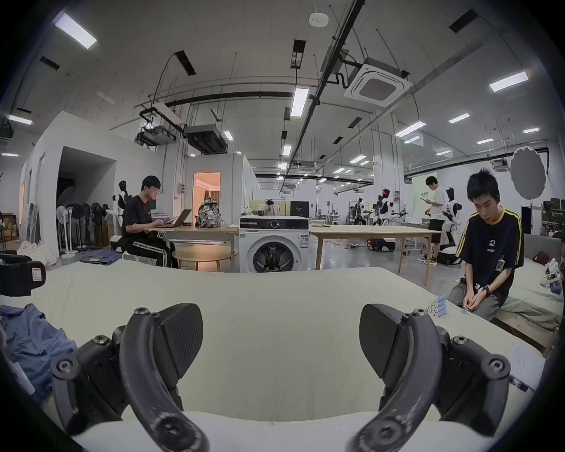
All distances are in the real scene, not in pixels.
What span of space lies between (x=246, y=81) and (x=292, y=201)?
5654mm

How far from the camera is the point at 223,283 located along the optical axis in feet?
2.463

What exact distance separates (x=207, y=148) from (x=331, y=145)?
21.435ft

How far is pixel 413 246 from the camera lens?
3982mm

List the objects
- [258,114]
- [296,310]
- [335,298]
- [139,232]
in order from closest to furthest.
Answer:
[296,310], [335,298], [139,232], [258,114]

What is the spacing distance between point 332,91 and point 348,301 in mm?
6502

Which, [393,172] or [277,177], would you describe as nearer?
[393,172]

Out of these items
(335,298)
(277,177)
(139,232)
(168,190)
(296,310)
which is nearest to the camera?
(296,310)

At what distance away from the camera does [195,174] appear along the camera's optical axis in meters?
5.981

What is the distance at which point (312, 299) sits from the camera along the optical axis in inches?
24.53

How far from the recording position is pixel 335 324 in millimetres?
459

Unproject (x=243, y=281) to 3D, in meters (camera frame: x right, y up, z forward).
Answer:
(-0.188, -0.268, 0.794)

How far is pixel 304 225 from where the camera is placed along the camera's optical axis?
4.706 ft

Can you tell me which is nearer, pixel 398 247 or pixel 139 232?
pixel 139 232

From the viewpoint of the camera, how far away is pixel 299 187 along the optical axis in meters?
8.345

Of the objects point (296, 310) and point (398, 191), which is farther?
point (398, 191)

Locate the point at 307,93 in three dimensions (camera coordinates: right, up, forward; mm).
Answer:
(525, 2790, 2912)

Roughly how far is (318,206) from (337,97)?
195.78 inches

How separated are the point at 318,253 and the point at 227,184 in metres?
5.474

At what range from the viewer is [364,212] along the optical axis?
6.200m

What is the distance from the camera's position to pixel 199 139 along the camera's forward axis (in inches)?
184.83

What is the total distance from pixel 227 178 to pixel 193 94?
3.405m

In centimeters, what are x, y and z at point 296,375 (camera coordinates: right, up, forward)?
(3.1, -31.6, 27.4)
